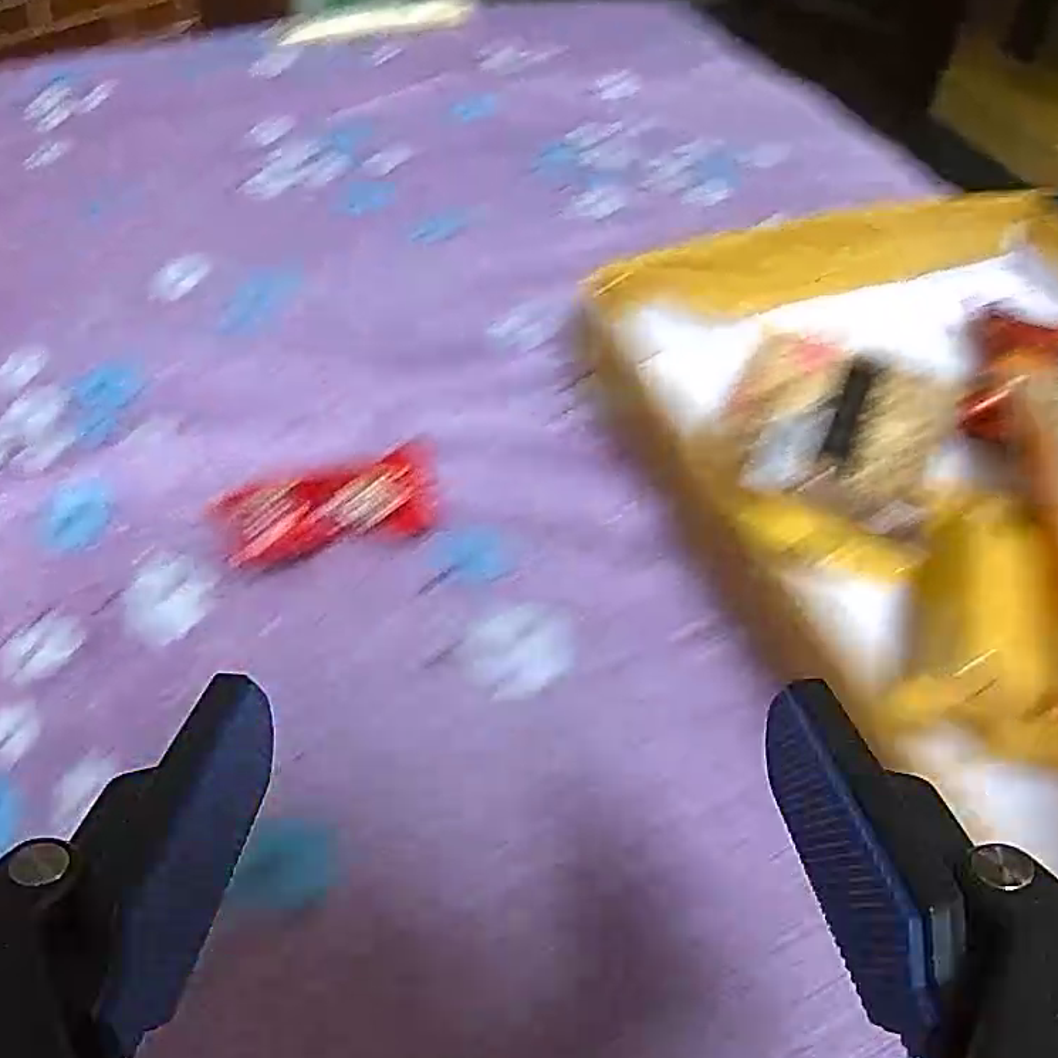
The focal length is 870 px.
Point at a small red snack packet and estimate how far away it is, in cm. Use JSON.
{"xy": [327, 506], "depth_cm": 24.1}
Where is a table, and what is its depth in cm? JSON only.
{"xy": [388, 271], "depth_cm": 35.2}
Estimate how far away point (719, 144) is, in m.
0.454
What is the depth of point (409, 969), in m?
0.163
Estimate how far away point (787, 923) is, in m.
0.171
